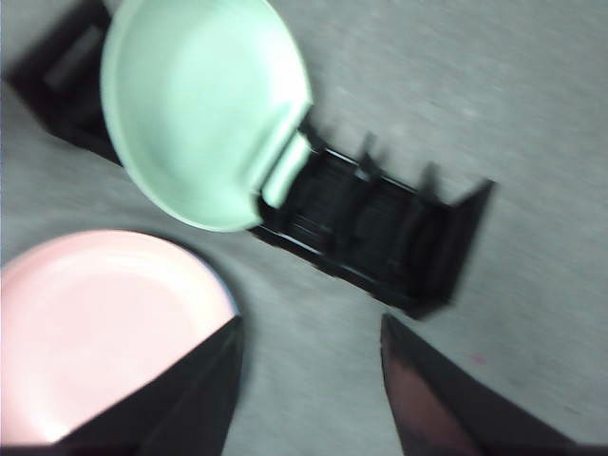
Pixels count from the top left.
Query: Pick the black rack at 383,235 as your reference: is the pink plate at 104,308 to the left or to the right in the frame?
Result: left
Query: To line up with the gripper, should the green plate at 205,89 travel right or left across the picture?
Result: right
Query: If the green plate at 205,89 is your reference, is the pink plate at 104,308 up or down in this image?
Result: down
